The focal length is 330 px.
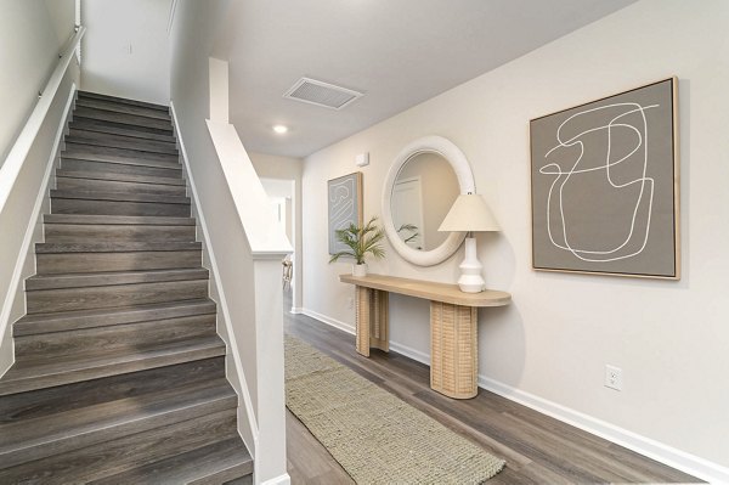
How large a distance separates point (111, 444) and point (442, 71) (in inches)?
115

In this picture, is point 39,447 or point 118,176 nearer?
point 39,447

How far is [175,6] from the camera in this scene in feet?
12.2

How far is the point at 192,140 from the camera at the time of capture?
9.08ft

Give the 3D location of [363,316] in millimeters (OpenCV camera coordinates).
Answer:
(-6, 748, 3330)

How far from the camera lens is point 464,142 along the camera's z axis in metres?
2.70

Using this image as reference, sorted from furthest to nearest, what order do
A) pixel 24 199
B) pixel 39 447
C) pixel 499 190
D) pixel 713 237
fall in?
pixel 499 190, pixel 24 199, pixel 713 237, pixel 39 447

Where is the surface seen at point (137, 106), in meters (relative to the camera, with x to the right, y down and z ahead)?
(-2.55, -1.53, 3.72)

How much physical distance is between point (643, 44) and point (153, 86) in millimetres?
5707

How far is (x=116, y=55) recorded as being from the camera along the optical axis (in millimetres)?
4512

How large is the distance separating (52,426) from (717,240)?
3.10 meters

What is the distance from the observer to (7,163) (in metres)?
1.48

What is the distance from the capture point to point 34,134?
5.59 feet

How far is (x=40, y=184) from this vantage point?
7.04 ft

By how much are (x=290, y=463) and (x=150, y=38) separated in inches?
218

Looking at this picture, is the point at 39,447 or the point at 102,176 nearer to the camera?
the point at 39,447

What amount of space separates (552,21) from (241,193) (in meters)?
2.01

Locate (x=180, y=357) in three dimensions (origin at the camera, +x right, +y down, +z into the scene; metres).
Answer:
(-0.99, 0.62, 1.77)

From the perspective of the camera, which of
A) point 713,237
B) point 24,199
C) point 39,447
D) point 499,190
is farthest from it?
point 499,190

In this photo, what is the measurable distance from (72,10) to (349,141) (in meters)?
2.86

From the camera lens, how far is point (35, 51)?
81.0 inches

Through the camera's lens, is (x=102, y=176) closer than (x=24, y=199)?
No

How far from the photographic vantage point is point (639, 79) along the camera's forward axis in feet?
5.80
